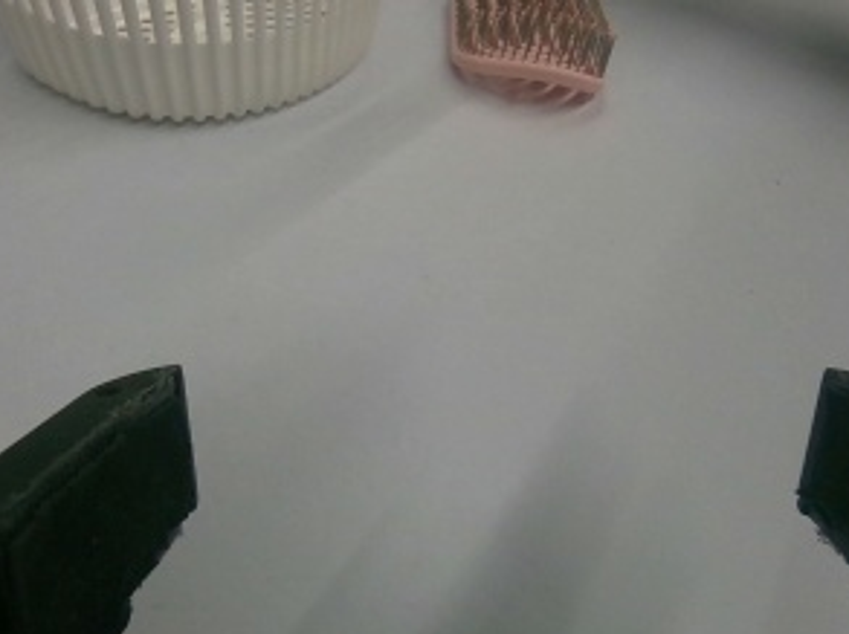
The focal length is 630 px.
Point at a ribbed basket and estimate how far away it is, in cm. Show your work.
Position in the image: (215, 59)
Edge pixels: (18, 60), (357, 60)
Apparent size = 357 - 18 = 339 px
Physical size ≈ 12.1 cm
Depth = focal length * physical size / apparent size = 630 * 12.1 / 339 = 22.5 cm
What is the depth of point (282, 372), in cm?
17.0
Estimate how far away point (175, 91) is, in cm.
21.2
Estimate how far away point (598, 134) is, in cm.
27.4
